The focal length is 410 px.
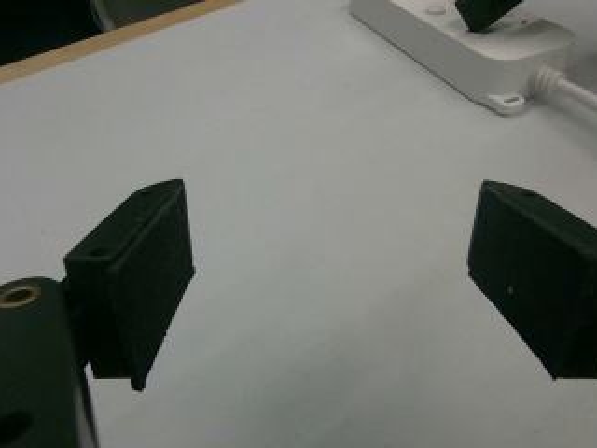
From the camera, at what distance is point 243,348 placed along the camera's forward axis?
0.167 m

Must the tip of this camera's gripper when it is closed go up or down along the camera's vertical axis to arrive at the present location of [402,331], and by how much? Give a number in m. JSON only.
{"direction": "down", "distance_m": 0.042}

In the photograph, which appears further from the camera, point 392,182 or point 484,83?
point 484,83

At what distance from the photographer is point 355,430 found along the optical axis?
14.1 centimetres

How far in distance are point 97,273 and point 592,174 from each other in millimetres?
244

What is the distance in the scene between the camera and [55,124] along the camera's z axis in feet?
1.011

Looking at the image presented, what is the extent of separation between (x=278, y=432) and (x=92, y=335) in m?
0.094

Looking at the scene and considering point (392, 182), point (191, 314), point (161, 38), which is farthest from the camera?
point (161, 38)

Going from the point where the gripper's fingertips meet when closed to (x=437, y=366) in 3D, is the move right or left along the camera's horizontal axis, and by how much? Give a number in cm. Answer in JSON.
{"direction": "right", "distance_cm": 4.2}

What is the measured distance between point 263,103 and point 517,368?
0.763ft

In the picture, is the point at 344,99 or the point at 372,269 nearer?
the point at 372,269

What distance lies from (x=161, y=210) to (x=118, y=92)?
0.290m

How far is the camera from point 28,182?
0.262 metres

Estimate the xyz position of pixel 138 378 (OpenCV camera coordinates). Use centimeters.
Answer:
(-3.0, 2.9, 7.7)

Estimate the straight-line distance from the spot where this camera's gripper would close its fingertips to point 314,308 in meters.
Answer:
0.074

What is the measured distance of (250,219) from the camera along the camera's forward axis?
218 mm

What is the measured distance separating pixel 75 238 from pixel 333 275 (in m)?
0.143

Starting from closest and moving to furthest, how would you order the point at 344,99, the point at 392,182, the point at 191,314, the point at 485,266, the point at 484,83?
the point at 485,266
the point at 191,314
the point at 392,182
the point at 484,83
the point at 344,99

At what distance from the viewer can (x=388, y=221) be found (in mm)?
207

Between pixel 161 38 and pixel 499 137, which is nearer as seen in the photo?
pixel 499 137

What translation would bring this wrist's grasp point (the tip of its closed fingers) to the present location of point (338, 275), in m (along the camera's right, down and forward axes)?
(0.008, 0.022, 0.076)

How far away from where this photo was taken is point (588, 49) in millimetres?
307

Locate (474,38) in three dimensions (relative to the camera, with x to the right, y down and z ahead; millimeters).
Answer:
(117, -123, 265)

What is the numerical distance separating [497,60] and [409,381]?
0.201 meters

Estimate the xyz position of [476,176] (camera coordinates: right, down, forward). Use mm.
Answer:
(99, -26, 223)

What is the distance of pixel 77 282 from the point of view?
0.231 feet

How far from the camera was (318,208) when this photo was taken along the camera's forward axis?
8.60 inches
